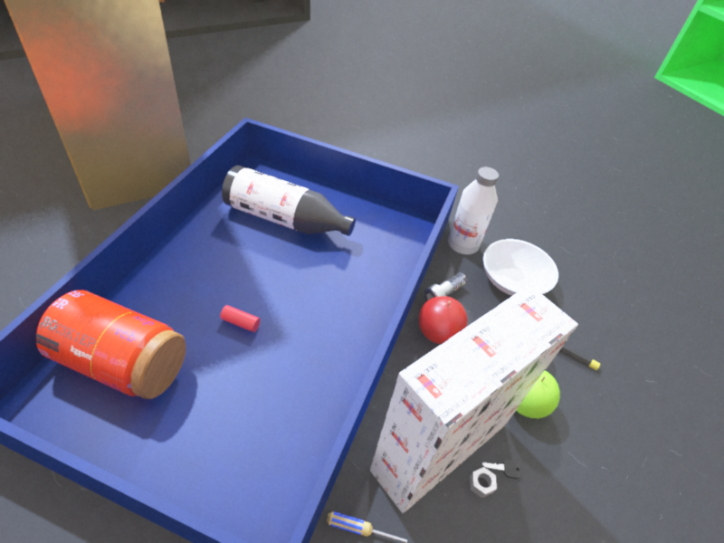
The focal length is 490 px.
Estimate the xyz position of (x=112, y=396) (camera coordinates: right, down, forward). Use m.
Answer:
(-0.296, 0.149, 0.581)

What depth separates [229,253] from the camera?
75.1 centimetres

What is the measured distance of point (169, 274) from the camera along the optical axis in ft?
2.34

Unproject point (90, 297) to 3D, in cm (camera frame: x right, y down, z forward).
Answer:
(-32.2, 3.0, 57.8)

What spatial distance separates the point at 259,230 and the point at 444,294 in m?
0.32

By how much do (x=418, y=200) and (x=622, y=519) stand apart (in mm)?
534

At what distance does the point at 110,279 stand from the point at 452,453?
0.50m

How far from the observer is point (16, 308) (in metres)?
0.65

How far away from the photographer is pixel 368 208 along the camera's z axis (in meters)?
0.85

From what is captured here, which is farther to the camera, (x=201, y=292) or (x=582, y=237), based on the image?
(x=582, y=237)

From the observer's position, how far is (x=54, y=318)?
54.8cm

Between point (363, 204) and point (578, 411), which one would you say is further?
point (363, 204)

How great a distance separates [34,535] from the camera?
1.581 ft

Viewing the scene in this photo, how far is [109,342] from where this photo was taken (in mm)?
535

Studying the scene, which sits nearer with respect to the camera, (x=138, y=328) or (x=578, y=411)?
(x=138, y=328)

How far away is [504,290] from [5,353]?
64.2cm

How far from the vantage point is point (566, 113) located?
3.797ft
